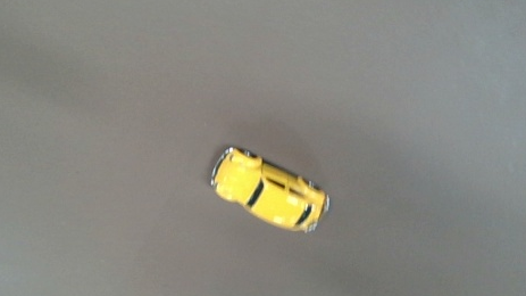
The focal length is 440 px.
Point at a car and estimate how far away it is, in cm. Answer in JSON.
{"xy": [275, 195], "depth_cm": 38.8}
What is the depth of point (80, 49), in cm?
37.6
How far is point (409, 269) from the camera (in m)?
0.446
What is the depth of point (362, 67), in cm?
36.7
